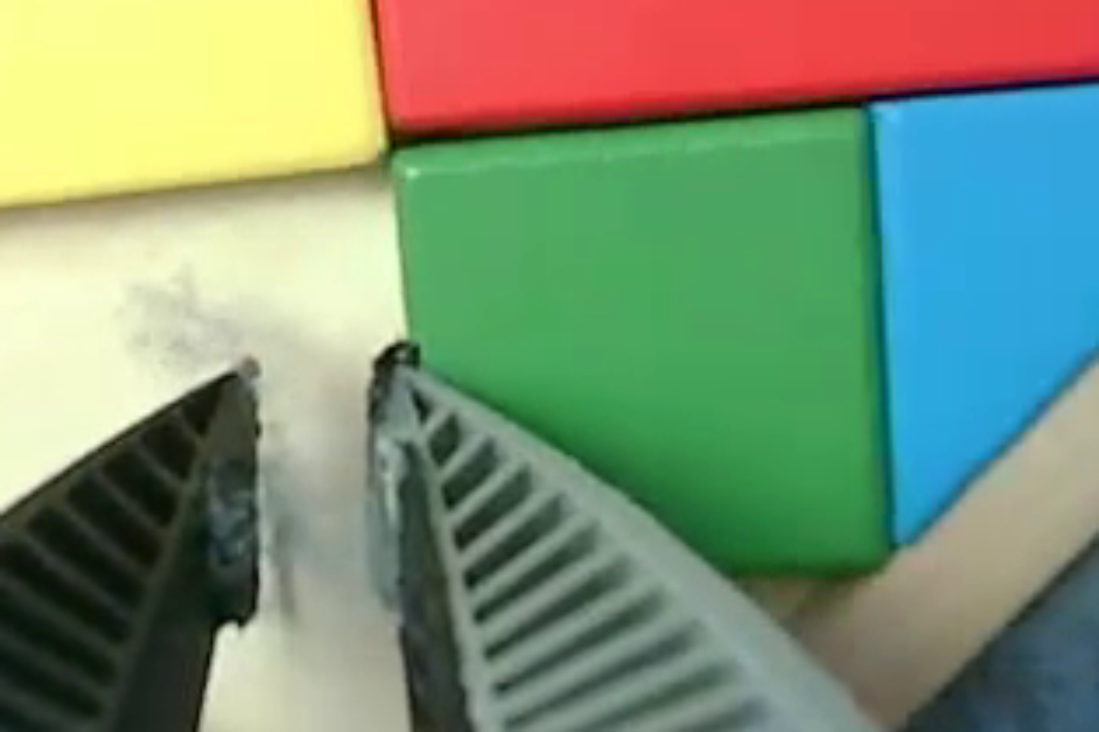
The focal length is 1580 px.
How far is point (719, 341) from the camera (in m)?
0.119
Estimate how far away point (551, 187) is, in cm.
11.8
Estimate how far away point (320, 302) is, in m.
0.129
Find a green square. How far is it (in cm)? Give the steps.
Position in the image: (656, 292)
Opposite edges: (434, 371), (877, 337)
Span in the image = sqrt((877 - 434)^2 + (371 - 337)^2) = 444 px
Physical span ≈ 3.3 cm
Distance = focal length * physical span / span in the image = 1580 * 3.3 / 444 = 11.7 cm
